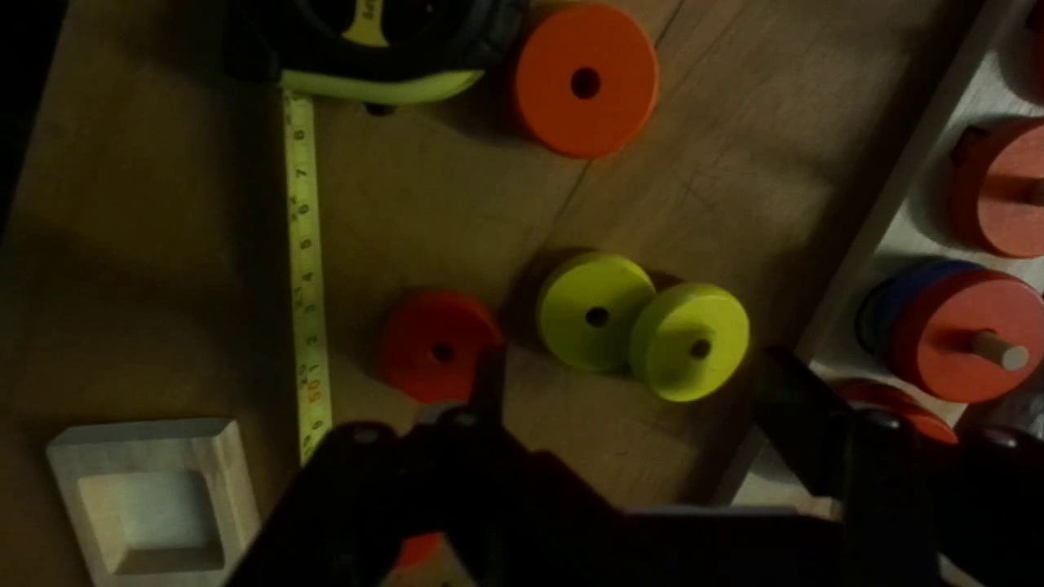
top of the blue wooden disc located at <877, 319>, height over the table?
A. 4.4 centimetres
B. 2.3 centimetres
B
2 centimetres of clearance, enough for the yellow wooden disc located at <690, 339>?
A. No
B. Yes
A
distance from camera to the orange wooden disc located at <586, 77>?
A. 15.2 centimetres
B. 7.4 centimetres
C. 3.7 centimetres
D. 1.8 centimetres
A
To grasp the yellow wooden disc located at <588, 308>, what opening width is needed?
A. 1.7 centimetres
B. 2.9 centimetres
B
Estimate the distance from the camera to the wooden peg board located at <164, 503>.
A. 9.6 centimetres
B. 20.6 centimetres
B
